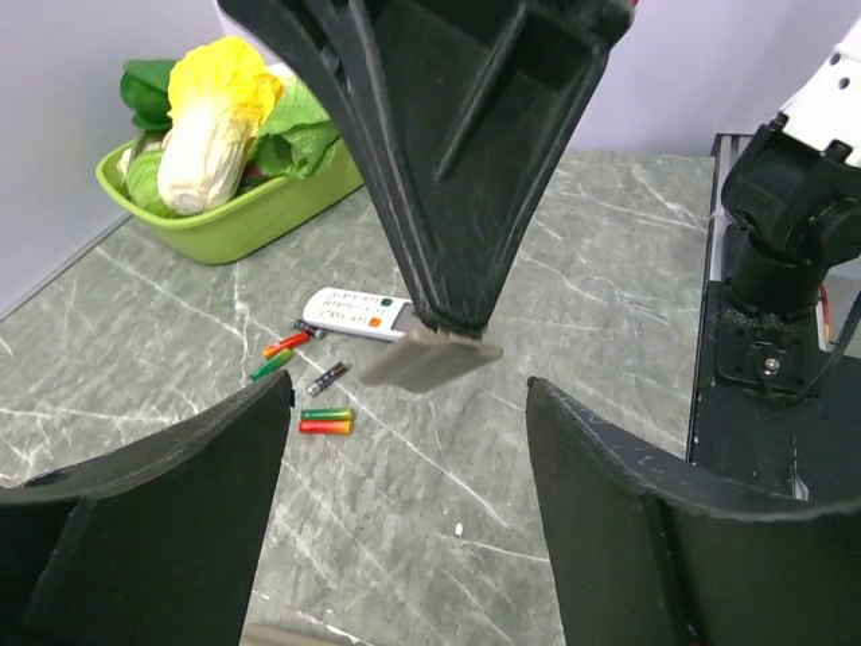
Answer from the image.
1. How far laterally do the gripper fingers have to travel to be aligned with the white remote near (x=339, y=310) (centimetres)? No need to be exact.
Centering the tool tip on the white remote near (x=339, y=310) calls for a sideways translation of 8 cm to the left.
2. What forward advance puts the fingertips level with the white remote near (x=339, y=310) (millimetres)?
In the pointing direction, the distance still to close between the jaws and the white remote near (x=339, y=310) is 242 mm.
